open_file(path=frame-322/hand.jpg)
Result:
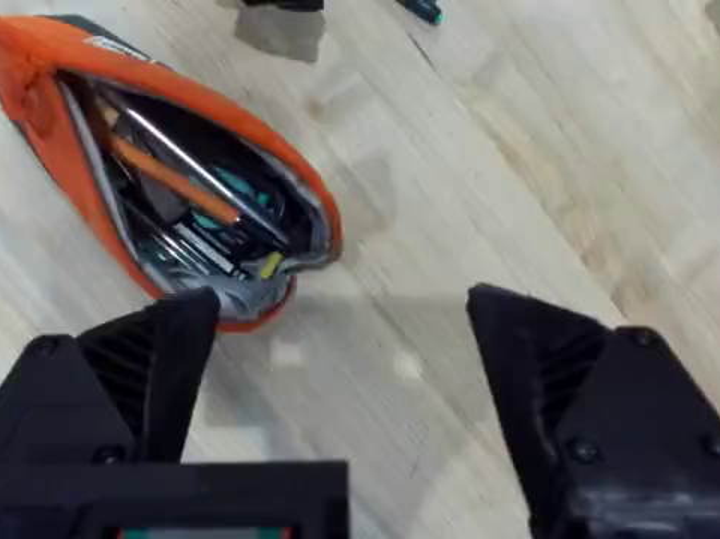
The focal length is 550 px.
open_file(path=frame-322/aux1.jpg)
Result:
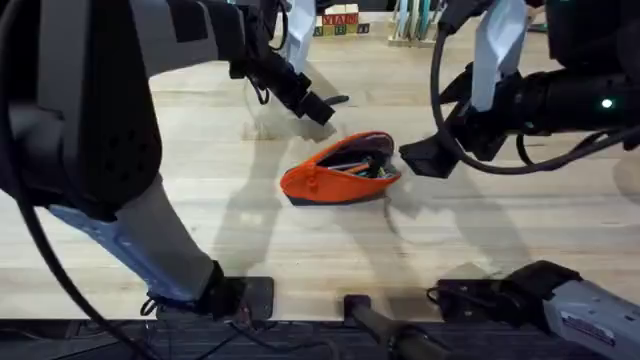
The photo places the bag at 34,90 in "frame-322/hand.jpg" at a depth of 0.273 m.
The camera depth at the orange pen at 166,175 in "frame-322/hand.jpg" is 0.313 m.
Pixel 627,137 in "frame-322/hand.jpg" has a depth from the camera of 0.397 m.
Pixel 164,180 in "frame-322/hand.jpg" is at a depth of 0.314 m.
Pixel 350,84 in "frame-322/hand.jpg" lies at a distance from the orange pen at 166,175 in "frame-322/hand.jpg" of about 0.140 m.
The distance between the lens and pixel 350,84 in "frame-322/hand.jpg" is 0.370 m.
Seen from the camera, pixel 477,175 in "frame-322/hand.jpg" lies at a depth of 0.382 m.
